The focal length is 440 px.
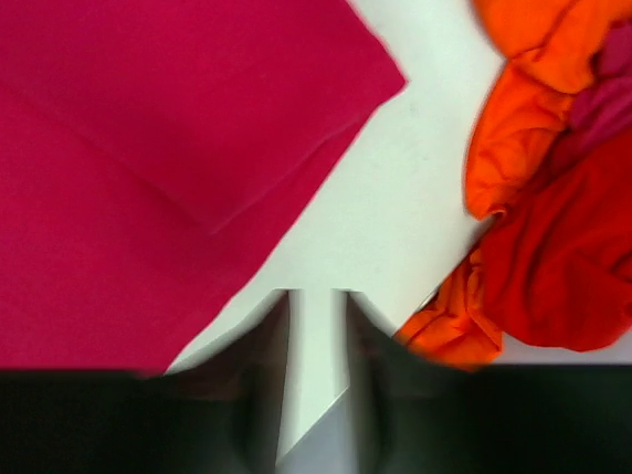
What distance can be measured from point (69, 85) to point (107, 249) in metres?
0.091

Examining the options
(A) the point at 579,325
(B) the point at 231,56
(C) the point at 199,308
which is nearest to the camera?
(B) the point at 231,56

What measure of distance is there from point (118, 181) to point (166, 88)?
56 mm

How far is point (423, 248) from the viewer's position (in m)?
0.395

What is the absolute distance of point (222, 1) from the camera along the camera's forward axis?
0.714 ft

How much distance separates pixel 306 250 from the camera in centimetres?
32.8

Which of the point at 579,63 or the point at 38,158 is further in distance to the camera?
the point at 579,63

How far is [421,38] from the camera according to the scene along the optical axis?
0.291 m

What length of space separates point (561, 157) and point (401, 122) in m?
0.168

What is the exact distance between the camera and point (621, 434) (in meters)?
0.030

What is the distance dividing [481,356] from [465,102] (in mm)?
236

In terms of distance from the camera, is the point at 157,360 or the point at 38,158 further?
the point at 157,360

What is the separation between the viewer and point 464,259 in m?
0.436

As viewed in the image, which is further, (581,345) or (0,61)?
(581,345)

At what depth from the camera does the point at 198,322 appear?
0.305 meters

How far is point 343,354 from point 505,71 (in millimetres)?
277

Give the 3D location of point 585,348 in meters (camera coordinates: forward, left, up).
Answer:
(0.370, -0.231, -0.096)

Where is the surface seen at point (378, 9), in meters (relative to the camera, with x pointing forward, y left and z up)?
(0.265, -0.038, 0.140)

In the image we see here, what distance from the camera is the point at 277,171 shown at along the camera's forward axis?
0.911 ft

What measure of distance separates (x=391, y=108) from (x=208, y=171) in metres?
0.138

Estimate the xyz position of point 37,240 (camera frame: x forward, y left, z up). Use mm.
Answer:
(228, 147, -2)

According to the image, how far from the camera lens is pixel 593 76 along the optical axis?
0.355m

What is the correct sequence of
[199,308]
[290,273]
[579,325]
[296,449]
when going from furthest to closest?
[296,449] → [579,325] → [290,273] → [199,308]
